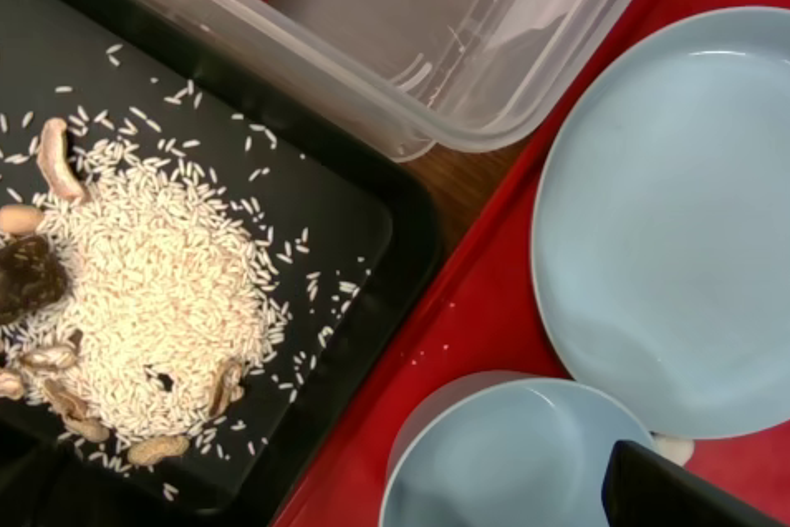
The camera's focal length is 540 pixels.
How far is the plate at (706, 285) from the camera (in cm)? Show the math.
True span ≈ 18.8 cm
Opposite edges: (704, 15), (704, 436)
Span in the image = 436 − 15 = 421 px
Depth = focal length × true span ÷ span in the image = 540 × 18.8 ÷ 421 = 24.1 cm
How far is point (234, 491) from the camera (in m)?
0.246
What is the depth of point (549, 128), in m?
0.224
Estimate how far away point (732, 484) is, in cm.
27.1
